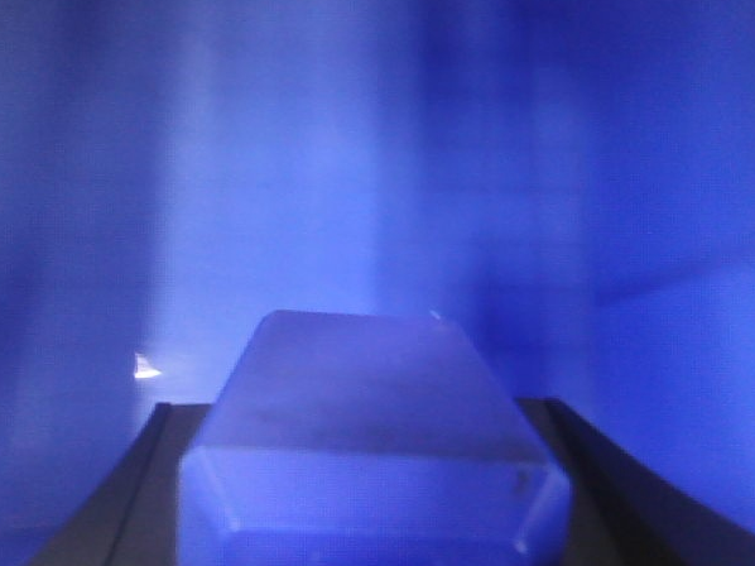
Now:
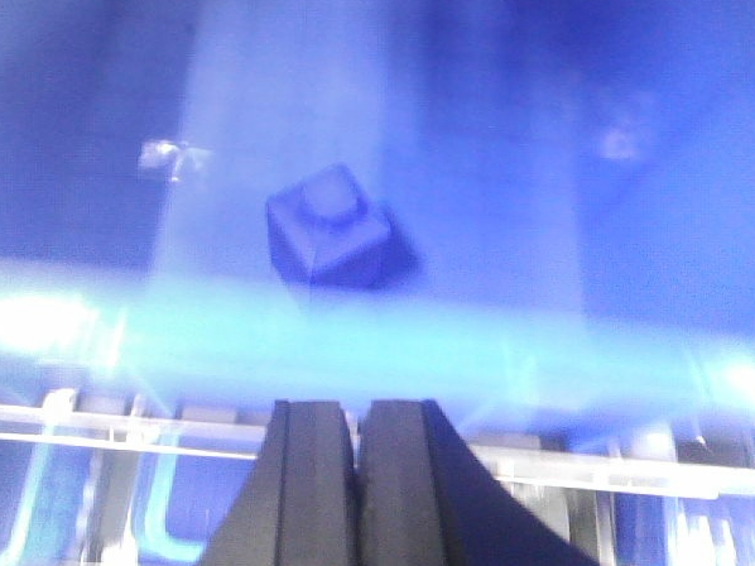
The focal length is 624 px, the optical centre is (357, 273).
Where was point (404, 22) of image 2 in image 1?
[398, 51]
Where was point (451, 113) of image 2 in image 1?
[454, 166]
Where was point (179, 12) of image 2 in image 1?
[146, 65]
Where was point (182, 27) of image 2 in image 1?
[151, 86]
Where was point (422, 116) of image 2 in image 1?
[423, 174]
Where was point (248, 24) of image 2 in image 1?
[224, 74]
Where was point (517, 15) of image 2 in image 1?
[525, 28]
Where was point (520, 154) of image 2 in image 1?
[530, 212]
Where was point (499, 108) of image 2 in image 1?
[506, 155]
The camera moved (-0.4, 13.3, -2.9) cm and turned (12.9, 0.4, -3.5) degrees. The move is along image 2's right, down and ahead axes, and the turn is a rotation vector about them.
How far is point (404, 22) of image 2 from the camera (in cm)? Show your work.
Match in image 1: (398, 51)
Lens distortion: small
Without the rotation = (398, 51) rotated by (-12.9, -0.4, 3.5) degrees = (400, 202)
Parallax in y = 202 − 22 = 180 px
Pixels from centre = 202 − 273 = -71 px
Depth = (focal length × move down − pixels from centre × move ahead) / parallax = (624 × 13.3 − (-71) × (-2.9)) / 180 = (8299.2 − 205.9) / 180 = 8093.3 / 180 = 45.0 cm
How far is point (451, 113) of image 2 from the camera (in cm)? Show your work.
Match in image 1: (454, 166)
Lens distortion: small
Without the rotation = (454, 166) rotated by (-12.9, -0.4, 3.5) degrees = (450, 313)
Parallax in y = 313 − 113 = 200 px
Pixels from centre = 313 − 273 = 40 px
Depth = (focal length × move down − pixels from centre × move ahead) / parallax = (624 × 13.3 − 40 × (-2.9)) / 200 = (8299.2 − (-116)) / 200 = 8415.2 / 200 = 42.1 cm
